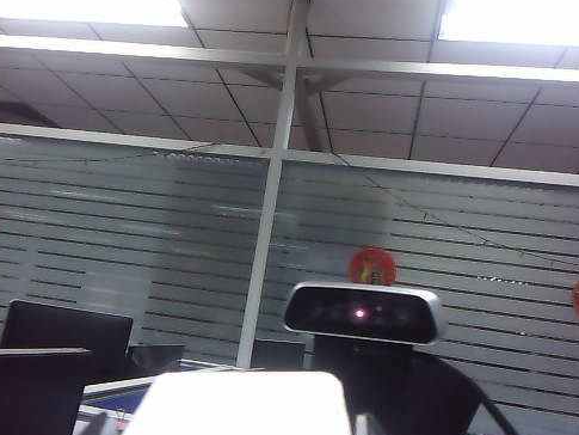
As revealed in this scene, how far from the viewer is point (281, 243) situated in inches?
44.15

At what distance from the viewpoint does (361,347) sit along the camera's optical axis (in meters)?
0.250

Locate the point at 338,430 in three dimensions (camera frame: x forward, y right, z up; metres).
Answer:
(0.092, 0.008, -0.036)

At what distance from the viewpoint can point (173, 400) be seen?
0.334 ft

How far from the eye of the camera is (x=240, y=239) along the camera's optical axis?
1187mm

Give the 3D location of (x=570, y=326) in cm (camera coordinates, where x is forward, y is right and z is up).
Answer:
(97.8, 49.9, -19.4)

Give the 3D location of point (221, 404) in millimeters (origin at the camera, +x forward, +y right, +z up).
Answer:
(101, -13, -34)

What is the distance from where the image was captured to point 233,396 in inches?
4.07

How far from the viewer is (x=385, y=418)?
0.238 metres

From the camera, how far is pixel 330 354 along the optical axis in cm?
25.6

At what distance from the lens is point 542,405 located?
93.9 cm

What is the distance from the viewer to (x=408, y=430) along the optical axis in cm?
24.3
